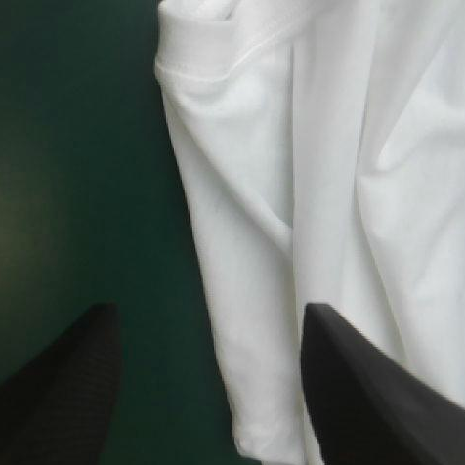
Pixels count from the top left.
end effector approach distance the white fabric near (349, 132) (centimetres) = 10
the white fabric lateral side vs the fingertips = right
Camera frame vertical offset sign from the gripper's centerline for the white fabric = up
